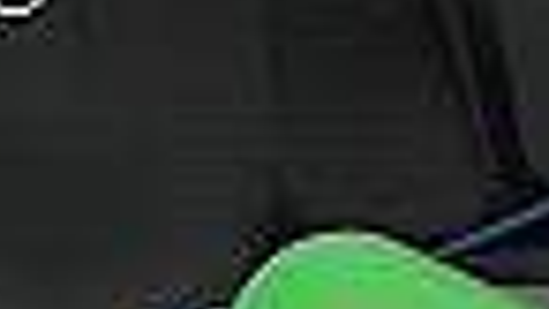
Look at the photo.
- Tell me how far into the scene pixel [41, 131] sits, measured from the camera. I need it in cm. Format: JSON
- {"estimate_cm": 41.0}
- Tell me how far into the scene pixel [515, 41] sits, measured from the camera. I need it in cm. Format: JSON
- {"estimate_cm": 56.7}
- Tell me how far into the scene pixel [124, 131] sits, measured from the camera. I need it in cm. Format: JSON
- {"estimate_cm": 42.9}
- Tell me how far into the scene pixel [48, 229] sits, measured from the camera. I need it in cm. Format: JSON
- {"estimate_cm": 39.4}
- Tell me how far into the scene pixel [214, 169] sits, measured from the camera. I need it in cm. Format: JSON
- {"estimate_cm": 44.1}
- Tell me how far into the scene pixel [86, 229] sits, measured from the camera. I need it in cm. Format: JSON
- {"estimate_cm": 40.1}
